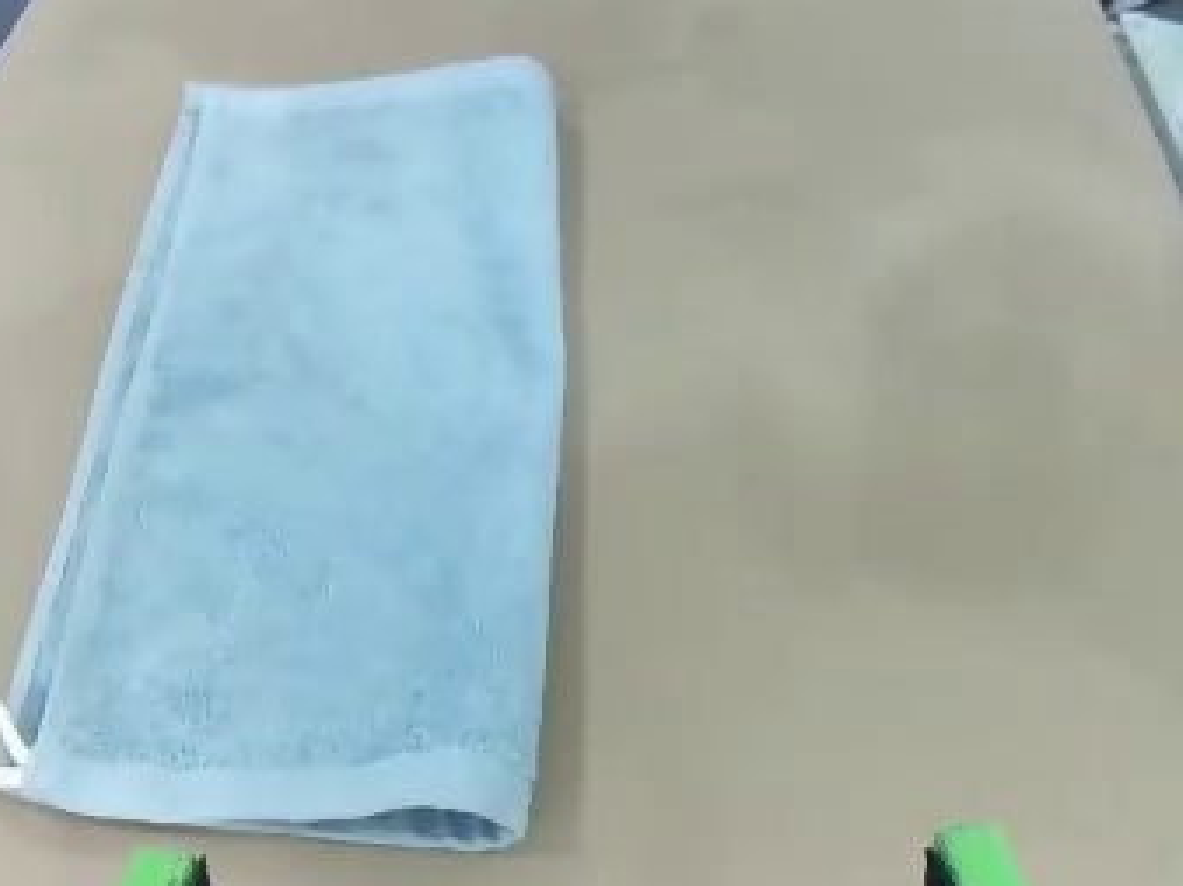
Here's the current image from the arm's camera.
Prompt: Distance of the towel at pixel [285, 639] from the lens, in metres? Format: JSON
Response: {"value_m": 0.406}

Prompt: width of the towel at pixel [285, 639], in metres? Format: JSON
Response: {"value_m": 0.173}

